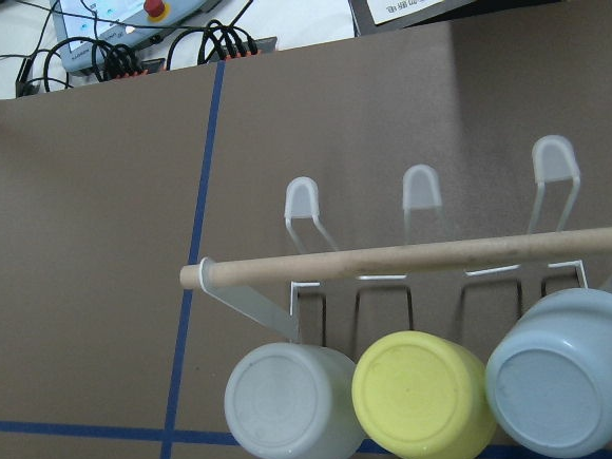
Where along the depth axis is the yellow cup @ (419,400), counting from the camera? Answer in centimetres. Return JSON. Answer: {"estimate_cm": 22.2}
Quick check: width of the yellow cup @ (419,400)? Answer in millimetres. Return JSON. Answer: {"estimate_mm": 58}
